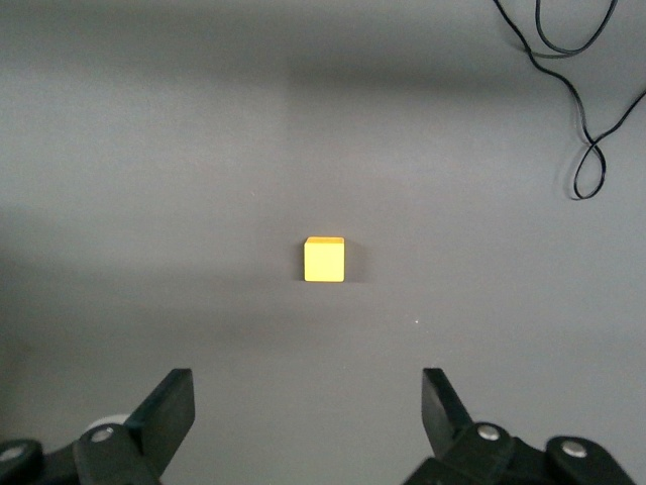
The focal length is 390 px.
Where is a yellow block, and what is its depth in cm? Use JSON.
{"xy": [324, 252], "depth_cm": 49.3}
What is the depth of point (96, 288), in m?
0.567
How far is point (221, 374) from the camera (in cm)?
58.4
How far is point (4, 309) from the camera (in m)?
0.576
